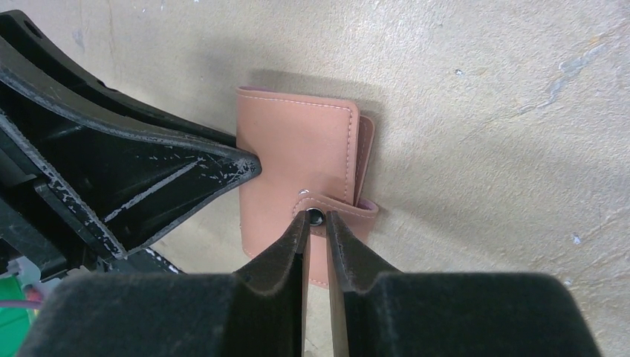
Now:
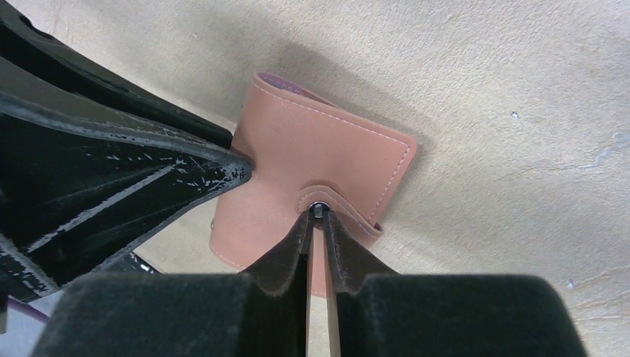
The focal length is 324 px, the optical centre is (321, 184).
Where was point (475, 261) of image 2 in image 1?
[469, 230]
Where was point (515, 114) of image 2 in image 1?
[459, 72]
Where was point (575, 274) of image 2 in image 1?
[577, 226]
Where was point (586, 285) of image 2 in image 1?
[594, 237]
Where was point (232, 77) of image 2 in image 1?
[232, 104]
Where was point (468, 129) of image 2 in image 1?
[422, 97]
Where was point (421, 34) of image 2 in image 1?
[359, 25]
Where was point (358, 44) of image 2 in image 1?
[314, 49]
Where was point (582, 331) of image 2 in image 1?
[610, 294]
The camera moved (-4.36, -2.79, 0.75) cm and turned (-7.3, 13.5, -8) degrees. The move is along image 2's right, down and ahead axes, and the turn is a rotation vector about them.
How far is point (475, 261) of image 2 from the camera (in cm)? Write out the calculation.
Match in image 1: (469, 230)
Lens distortion: small
Without the rotation = (469, 230) rotated by (7.3, -13.5, 8) degrees = (379, 200)
Shift in x = 379 - 475 = -96 px
Pixels from centre = 379 - 321 = 58 px
Depth = (focal length * move right - pixels from centre * move ahead) / shift = (324 * (-4.36) - 58 * 0.75) / (-96) = (-1412.64 - 43.5) / (-96) = -1456.14 / (-96) = 15.2 cm
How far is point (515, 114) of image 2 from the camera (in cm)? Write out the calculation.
Match in image 1: (459, 72)
Lens distortion: small
Without the rotation = (459, 72) rotated by (7.3, -13.5, 8) degrees = (396, 49)
Shift in x = 396 - 515 = -119 px
Pixels from centre = 396 - 321 = 75 px
Depth = (focal length * move right - pixels from centre * move ahead) / shift = (324 * (-4.36) - 75 * 0.75) / (-119) = (-1412.64 - 56.25) / (-119) = -1468.89 / (-119) = 12.3 cm
